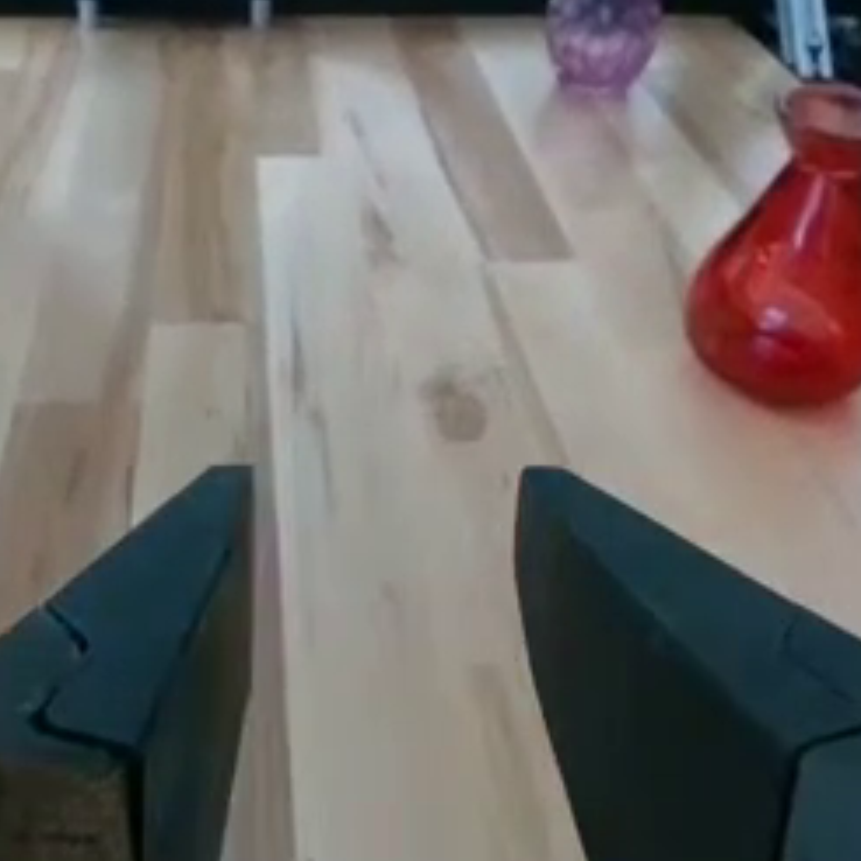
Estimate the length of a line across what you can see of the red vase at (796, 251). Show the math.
Physical span ≈ 10.7 cm
Edges: (778, 405), (816, 85)
Span in the image = √((816 − 778)² + (405 − 85)²) = 322 px
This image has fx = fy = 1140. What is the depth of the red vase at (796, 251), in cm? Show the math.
Depth = focal length × physical span / span in the image = 1140 × 10.7 / 322 = 37.9 cm
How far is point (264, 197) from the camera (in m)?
0.522
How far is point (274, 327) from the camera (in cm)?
43.4
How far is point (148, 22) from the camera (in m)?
0.715
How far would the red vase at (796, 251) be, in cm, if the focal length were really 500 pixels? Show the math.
Depth = focal length × physical span / span in the image = 500 × 10.7 / 322 = 16.6 cm
